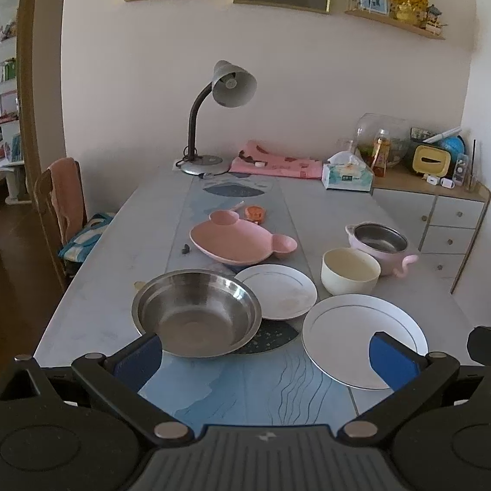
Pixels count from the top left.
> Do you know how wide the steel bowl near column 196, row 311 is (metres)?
I'd say 0.185 metres.
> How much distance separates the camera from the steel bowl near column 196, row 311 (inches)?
The depth is 20.4 inches.
